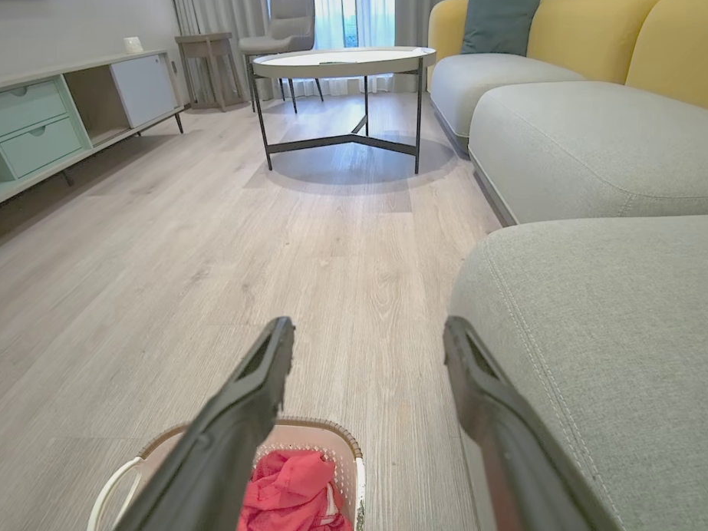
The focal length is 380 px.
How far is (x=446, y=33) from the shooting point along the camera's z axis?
2648 millimetres

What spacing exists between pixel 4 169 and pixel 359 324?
1.481 meters

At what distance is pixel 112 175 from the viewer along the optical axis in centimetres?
195.5

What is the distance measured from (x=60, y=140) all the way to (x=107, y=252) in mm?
714

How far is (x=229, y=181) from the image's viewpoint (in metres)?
1.757

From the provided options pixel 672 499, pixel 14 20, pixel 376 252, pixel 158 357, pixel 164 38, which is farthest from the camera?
pixel 164 38

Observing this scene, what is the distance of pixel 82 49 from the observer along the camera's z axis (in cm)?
246.8

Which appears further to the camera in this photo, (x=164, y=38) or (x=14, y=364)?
(x=164, y=38)

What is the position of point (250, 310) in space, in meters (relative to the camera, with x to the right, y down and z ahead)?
(-0.260, 0.113, 0.955)

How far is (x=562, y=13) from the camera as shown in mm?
1974

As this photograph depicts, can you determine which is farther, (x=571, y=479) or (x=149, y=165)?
(x=149, y=165)

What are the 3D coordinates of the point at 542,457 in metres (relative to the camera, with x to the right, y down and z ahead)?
(0.033, 0.034, 0.064)

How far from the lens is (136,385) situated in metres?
0.778

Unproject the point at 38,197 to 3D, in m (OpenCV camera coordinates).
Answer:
(-1.481, -0.319, 1.785)

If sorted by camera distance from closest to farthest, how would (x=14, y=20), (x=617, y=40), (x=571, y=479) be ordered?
(x=571, y=479) < (x=617, y=40) < (x=14, y=20)

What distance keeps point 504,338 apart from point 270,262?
0.845 m

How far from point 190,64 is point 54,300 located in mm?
2990

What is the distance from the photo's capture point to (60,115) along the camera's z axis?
1.597 m

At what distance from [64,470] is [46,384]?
9.98 inches

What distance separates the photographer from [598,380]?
0.305 m

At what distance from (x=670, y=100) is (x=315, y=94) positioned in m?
3.016

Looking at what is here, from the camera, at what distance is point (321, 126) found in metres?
2.591

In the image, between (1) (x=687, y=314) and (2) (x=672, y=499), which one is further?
(1) (x=687, y=314)
